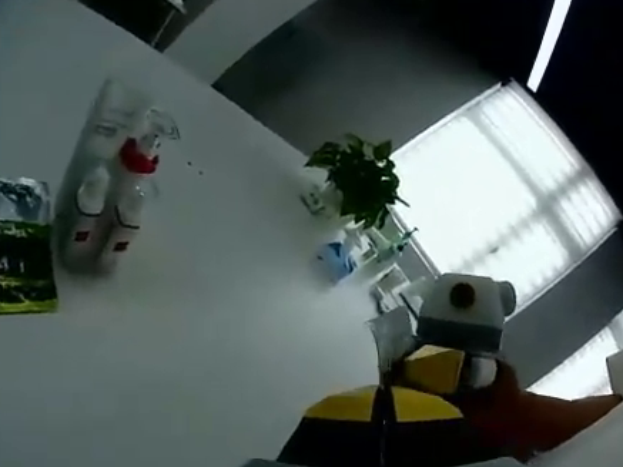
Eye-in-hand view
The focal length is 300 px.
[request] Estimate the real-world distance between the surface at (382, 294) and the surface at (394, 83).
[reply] 2221 mm.
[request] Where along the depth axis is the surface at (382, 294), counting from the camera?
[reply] 1072 mm.
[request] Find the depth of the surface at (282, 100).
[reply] 2925 mm.
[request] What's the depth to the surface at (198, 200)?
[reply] 536 mm.
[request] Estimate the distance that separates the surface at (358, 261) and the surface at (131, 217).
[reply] 993 mm.
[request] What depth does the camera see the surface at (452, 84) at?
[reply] 2287 mm.
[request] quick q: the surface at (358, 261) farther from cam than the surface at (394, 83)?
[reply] Nope.
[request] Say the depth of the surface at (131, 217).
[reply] 252 mm.
